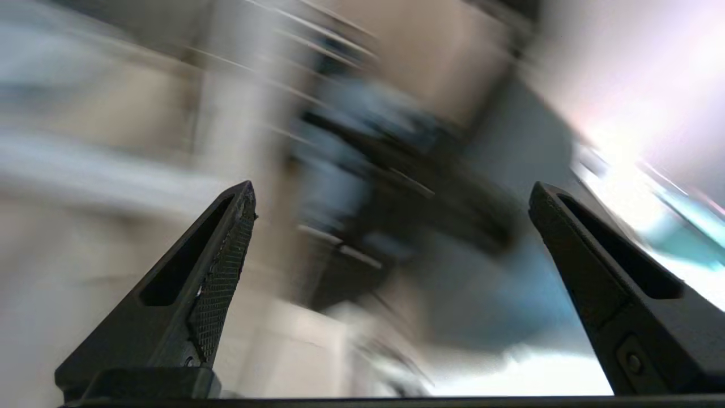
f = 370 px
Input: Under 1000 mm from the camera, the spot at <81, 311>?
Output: Yes
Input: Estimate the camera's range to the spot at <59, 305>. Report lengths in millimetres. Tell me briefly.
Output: Close to 732 mm.
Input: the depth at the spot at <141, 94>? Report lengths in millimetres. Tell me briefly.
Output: 774 mm.
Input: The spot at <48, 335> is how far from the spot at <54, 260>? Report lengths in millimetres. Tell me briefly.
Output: ~143 mm
